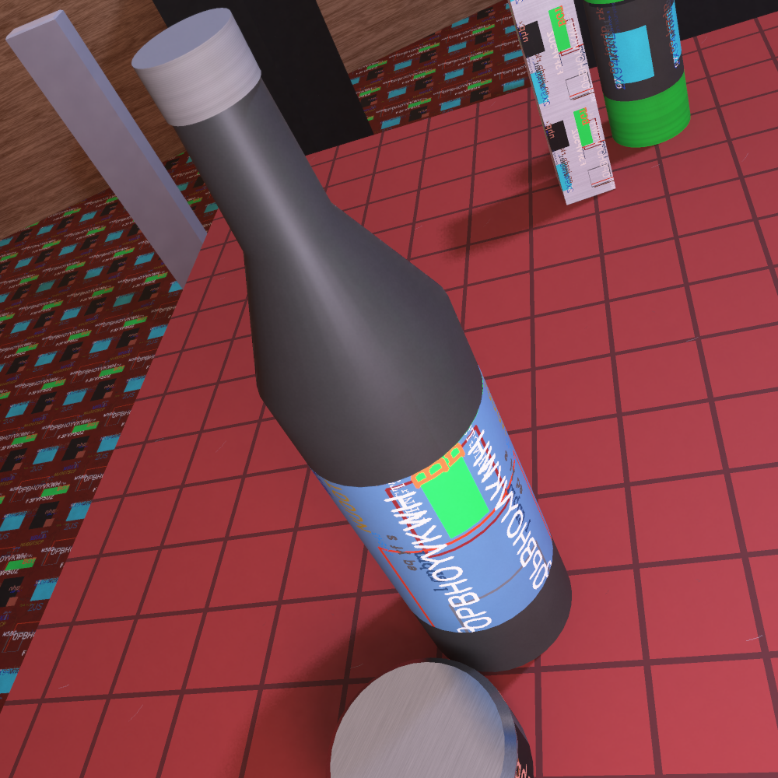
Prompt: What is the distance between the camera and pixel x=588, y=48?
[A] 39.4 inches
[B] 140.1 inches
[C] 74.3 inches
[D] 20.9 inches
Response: [C]

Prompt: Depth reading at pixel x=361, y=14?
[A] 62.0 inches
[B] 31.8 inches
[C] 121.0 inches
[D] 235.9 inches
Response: [C]

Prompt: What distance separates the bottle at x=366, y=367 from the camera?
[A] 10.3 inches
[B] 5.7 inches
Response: [A]

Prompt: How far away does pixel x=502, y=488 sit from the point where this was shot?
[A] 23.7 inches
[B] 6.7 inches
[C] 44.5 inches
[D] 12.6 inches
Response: [D]

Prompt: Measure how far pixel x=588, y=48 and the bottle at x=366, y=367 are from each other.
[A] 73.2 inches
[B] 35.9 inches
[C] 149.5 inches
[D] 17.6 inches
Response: [A]

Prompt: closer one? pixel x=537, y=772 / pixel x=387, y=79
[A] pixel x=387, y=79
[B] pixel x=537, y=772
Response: [B]

